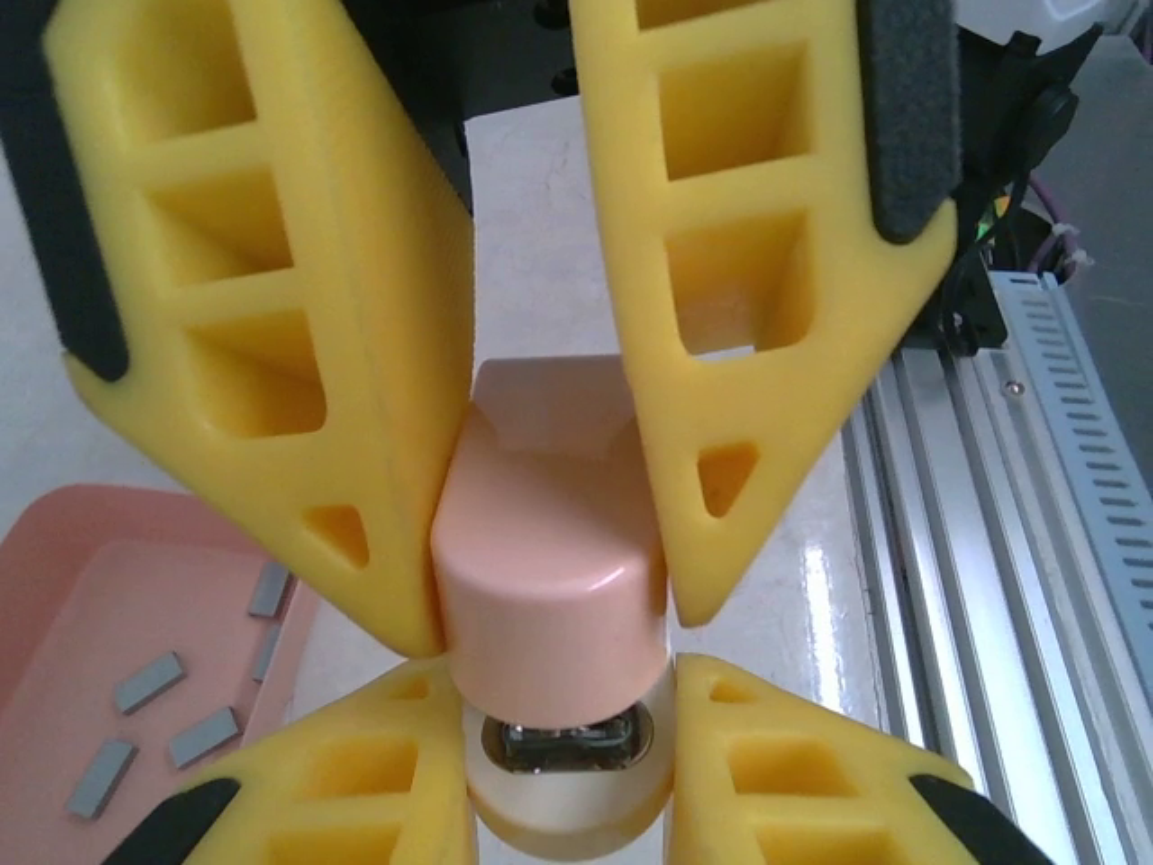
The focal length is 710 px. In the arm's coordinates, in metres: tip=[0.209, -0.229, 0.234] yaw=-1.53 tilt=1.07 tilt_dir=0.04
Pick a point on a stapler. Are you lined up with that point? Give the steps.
Stapler: pixel (543, 543)
Going straight down, the gripper lands at: (572, 702)
Gap right in the image ≈ -0.002 m
Gap up in the image ≈ 0.003 m
Image right, in the arm's axes = (cos(yaw), sin(yaw)) = (cos(-1.53), sin(-1.53)) = (0.041, -0.999)
Image up, in the arm's axes = (-sin(yaw), cos(yaw)) = (0.999, 0.041)
Move = gap right · image right + gap up · image up = -0.002 · (0.041, -0.999) + 0.003 · (0.999, 0.041) = (0.003, 0.002) m
Goal = tip + move = (0.209, -0.229) + (0.003, 0.002) = (0.212, -0.227) m
Distance to move = √(0.003² + 0.002²) = 0.004 m
Lined up (within 0.02 m)? 0.004 < 0.02, so yes
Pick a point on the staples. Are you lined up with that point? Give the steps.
Staples: pixel (150, 682)
Going straight down, the gripper lands at: (572, 702)
Gap right in the image ≈ -0.180 m
Gap up in the image ≈ 0.063 m
Image right, in the arm's axes = (cos(yaw), sin(yaw)) = (cos(-1.53), sin(-1.53)) = (0.041, -0.999)
Image up, in the arm's axes = (-sin(yaw), cos(yaw)) = (0.999, 0.041)
Move = gap right · image right + gap up · image up = -0.180 · (0.041, -0.999) + 0.063 · (0.999, 0.041) = (0.056, 0.182) m
Goal = tip + move = (0.209, -0.229) + (0.056, 0.182) = (0.265, -0.047) m
Distance to move = √(0.056² + 0.182²) = 0.190 m
Lined up (within 0.02 m)? 0.190 ≥ 0.02, so no
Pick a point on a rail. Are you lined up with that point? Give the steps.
Rail: pixel (973, 543)
Going straight down, the gripper lands at: (572, 702)
Gap right in the image ≈ 0.202 m
Gap up in the image ≈ 0.132 m
Image right, in the arm's axes = (cos(yaw), sin(yaw)) = (cos(-1.53), sin(-1.53)) = (0.041, -0.999)
Image up, in the arm's axes = (-sin(yaw), cos(yaw)) = (0.999, 0.041)
Move = gap right · image right + gap up · image up = 0.202 · (0.041, -0.999) + 0.132 · (0.999, 0.041) = (0.140, -0.196) m
Goal = tip + move = (0.209, -0.229) + (0.140, -0.196) = (0.349, -0.425) m
Distance to move = √(0.140² + (-0.196)²) = 0.241 m
Lined up (within 0.02 m)? 0.241 ≥ 0.02, so no
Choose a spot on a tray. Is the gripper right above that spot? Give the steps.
Tray: pixel (72, 577)
Going straight down, the gripper lands at: (572, 702)
Gap right in the image ≈ -0.233 m
Gap up in the image ≈ 0.113 m
Image right, in the arm's axes = (cos(yaw), sin(yaw)) = (cos(-1.53), sin(-1.53)) = (0.041, -0.999)
Image up, in the arm's axes = (-sin(yaw), cos(yaw)) = (0.999, 0.041)
Move = gap right · image right + gap up · image up = -0.233 · (0.041, -0.999) + 0.113 · (0.999, 0.041) = (0.103, 0.237) m
Goal = tip + move = (0.209, -0.229) + (0.103, 0.237) = (0.312, 0.008) m
Distance to move = √(0.103² + 0.237²) = 0.258 m
Lined up (within 0.02 m)? 0.258 ≥ 0.02, so no
